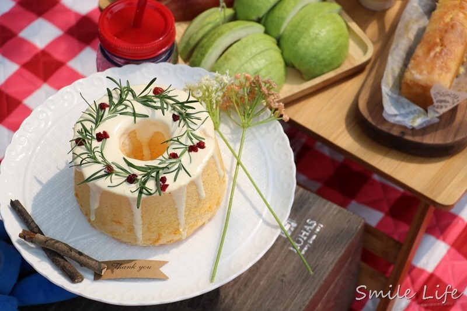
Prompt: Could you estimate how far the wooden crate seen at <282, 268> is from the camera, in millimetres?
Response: 1046 millimetres

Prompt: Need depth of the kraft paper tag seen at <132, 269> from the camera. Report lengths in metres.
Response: 0.884 metres

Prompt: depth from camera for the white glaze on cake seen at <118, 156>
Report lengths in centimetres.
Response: 88.2 centimetres

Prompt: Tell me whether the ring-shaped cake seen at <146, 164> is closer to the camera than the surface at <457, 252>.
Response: Yep

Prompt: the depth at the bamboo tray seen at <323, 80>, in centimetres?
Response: 116.1 centimetres

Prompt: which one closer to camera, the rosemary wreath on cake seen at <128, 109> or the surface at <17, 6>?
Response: The rosemary wreath on cake seen at <128, 109>

